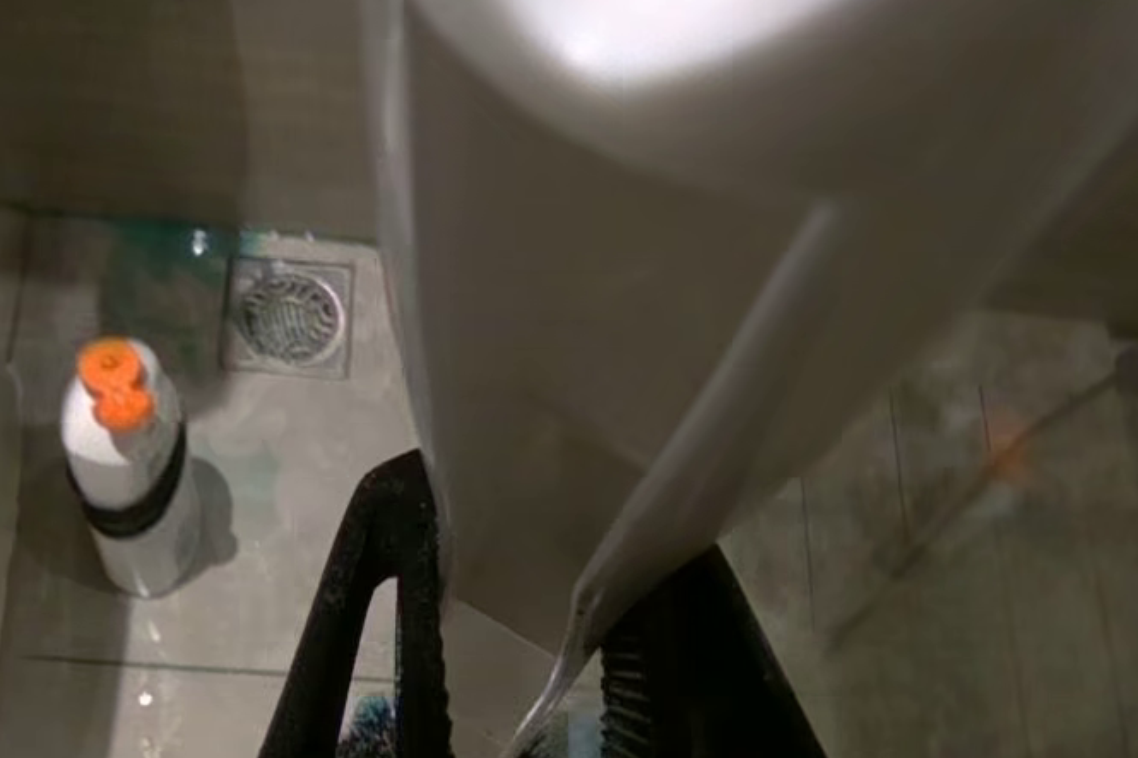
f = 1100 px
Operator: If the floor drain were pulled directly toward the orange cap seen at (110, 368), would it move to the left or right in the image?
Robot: left
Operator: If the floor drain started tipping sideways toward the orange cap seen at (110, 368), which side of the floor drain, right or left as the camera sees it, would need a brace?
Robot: left
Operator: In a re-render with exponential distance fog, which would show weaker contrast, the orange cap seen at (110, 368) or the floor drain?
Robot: the floor drain
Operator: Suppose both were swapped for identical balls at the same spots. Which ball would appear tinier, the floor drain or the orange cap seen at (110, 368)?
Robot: the floor drain
